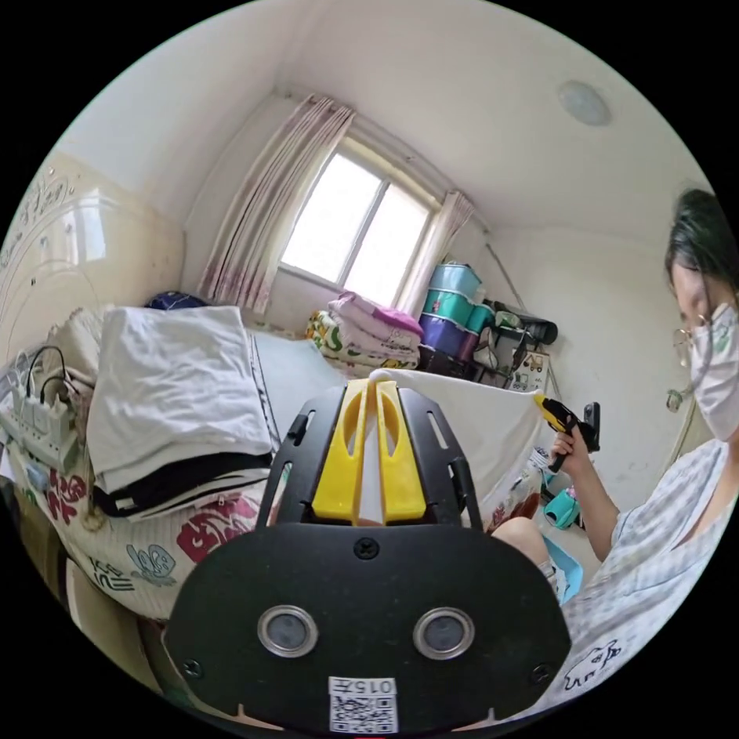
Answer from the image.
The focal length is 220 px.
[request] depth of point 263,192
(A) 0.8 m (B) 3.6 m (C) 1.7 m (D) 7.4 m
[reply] C
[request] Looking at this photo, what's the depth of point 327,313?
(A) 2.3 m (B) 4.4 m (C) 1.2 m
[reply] A
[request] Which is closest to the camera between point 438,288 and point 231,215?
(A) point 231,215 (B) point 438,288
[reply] A
